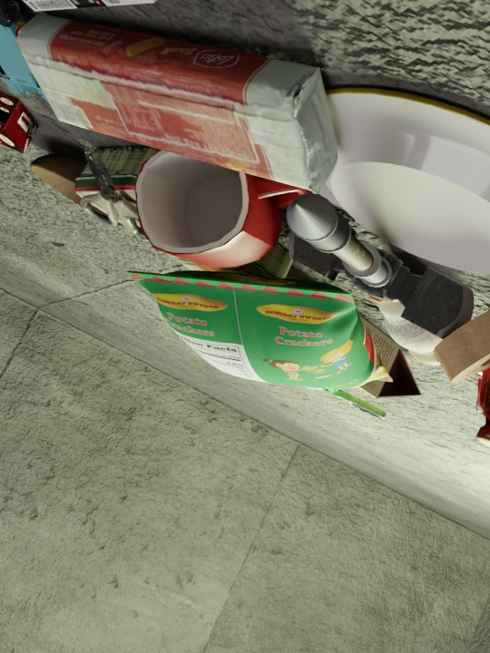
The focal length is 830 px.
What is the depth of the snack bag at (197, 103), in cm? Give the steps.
Opposite edges: (19, 49), (335, 136)
Real span ≈ 20.9 cm
Span in pixels = sqrt((335 - 19)^2 + (136 - 49)^2) = 328 px
Distance from the camera = focal length * real span / span in pixels = 830 * 20.9 / 328 = 52.9 cm
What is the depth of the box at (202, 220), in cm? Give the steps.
Opposite edges: (76, 192), (287, 253)
Real span ≈ 21.4 cm
Span in pixels = sqrt((287 - 76)^2 + (253 - 192)^2) = 220 px
Distance from the camera = focal length * real span / span in pixels = 830 * 21.4 / 220 = 80.7 cm
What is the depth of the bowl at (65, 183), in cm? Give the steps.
Opposite edges: (31, 162), (134, 226)
Real span ≈ 12.6 cm
Span in pixels = sqrt((134 - 31)^2 + (226 - 162)^2) = 121 px
Distance from the camera = focal length * real span / span in pixels = 830 * 12.6 / 121 = 86.4 cm
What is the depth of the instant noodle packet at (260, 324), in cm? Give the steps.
Opposite edges: (131, 274), (386, 375)
Real span ≈ 26.1 cm
Span in pixels = sqrt((386 - 131)^2 + (375 - 274)^2) = 274 px
Distance from the camera = focal length * real span / span in pixels = 830 * 26.1 / 274 = 79.1 cm
